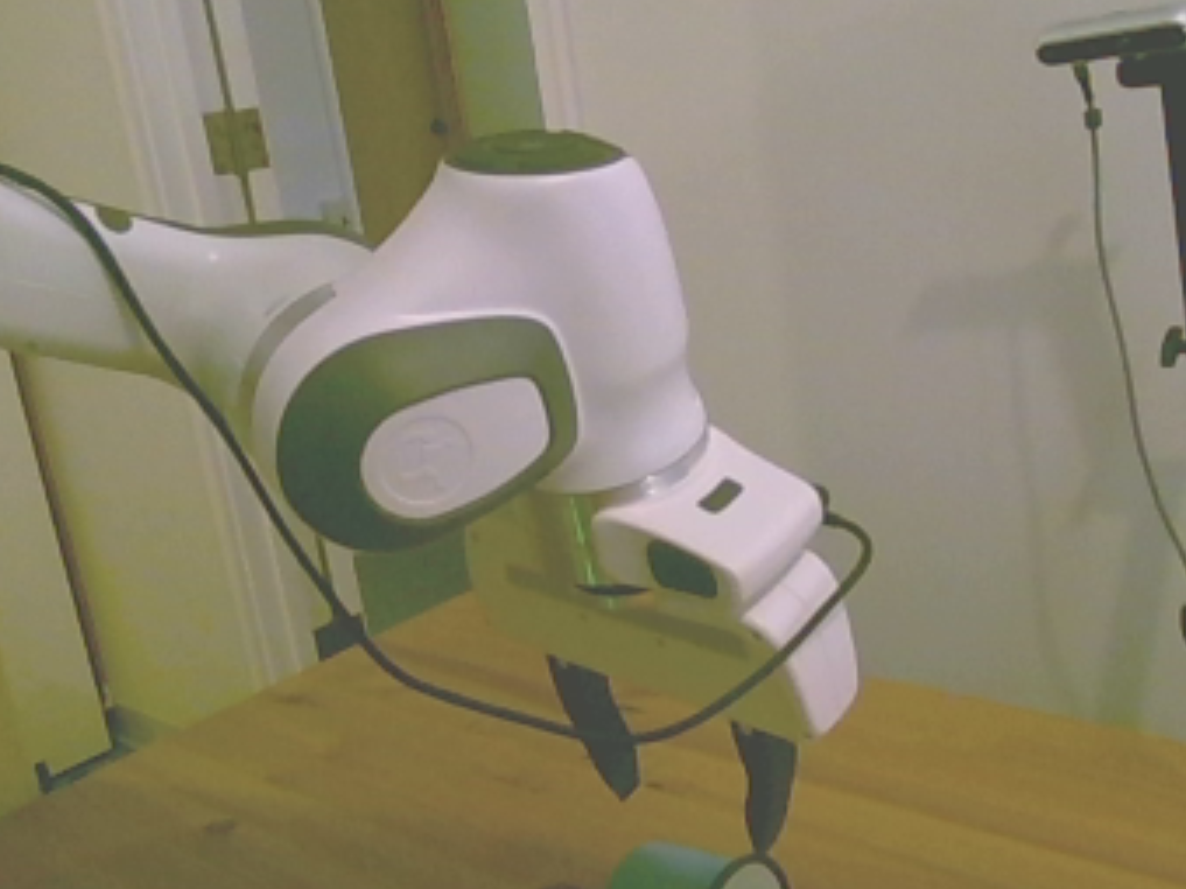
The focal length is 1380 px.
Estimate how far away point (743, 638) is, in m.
0.574
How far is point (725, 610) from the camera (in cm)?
55.2
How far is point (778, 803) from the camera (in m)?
0.650
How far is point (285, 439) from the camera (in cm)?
47.7
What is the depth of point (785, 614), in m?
0.547
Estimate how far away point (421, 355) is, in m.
0.476
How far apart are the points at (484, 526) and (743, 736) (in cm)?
15.3
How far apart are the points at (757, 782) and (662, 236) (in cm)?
25.7
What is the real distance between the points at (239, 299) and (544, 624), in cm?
21.1
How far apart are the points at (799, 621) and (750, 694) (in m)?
0.052
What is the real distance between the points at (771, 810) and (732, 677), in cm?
9.5
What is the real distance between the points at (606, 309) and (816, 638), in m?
0.160
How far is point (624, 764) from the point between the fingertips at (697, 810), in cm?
4.4
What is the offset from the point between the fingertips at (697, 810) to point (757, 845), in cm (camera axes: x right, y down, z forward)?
2.8, 0.7, -3.6
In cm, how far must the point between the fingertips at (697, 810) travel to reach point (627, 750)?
4.6
